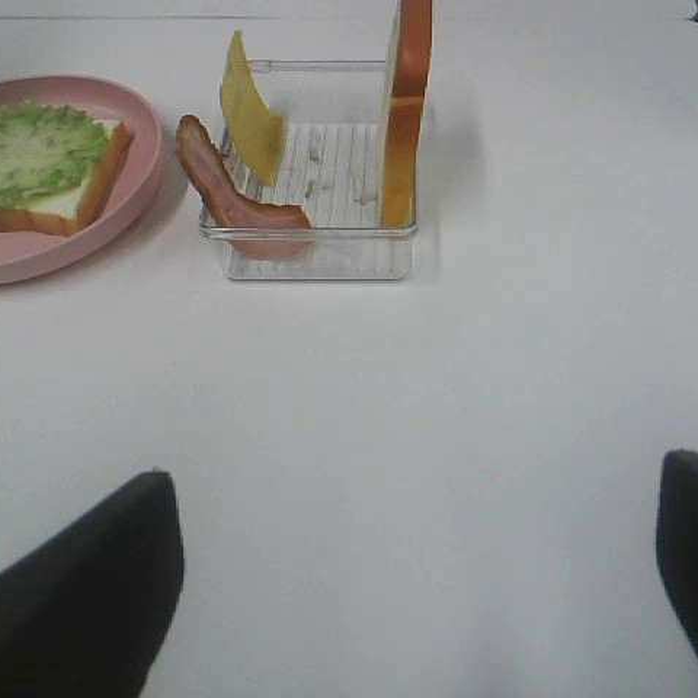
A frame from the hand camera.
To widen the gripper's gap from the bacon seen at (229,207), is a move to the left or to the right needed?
right
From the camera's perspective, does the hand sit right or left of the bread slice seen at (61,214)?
right
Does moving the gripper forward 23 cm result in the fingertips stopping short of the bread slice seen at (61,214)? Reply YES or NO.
YES
